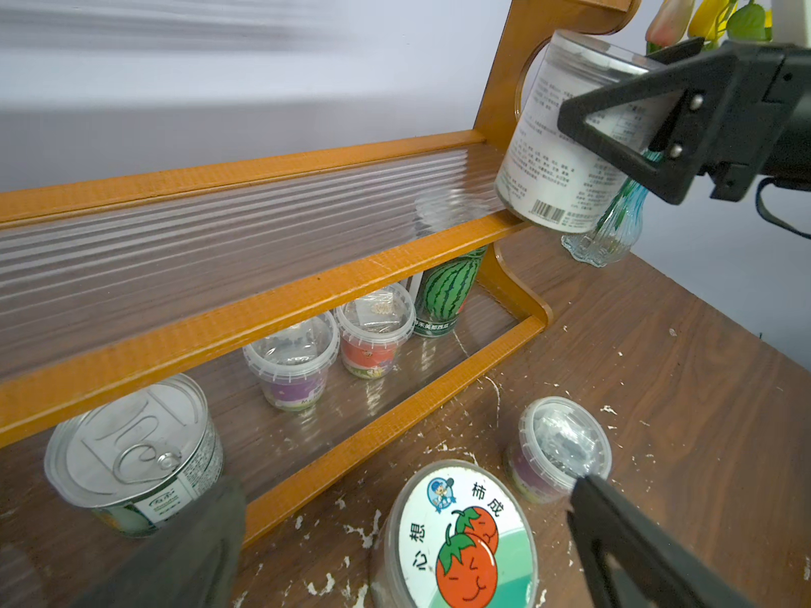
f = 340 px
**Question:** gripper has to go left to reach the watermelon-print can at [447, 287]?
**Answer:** No

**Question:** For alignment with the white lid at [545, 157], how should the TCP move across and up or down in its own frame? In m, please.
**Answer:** To center the white lid at [545, 157] on the tool axis, the gripper moves 0.092 m right and 0.065 m up.

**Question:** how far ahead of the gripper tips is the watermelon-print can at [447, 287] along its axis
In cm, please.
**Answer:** 22.4 cm along the approach axis.

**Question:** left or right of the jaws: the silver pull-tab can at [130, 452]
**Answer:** Left, I think.

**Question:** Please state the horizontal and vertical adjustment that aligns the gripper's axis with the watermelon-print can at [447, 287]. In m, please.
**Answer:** The sideways and vertical offset from the gripper's axis to the watermelon-print can at [447, 287] is 0.041 m right and 0.045 m down.

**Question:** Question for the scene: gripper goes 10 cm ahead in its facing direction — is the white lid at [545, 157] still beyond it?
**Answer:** Yes

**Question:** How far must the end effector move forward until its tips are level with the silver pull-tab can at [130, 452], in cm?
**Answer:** 7.1 cm ahead.

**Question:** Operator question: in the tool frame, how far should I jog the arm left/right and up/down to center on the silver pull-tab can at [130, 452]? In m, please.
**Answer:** The sideways and vertical offset from the gripper's axis to the silver pull-tab can at [130, 452] is 0.152 m left and 0.068 m down.

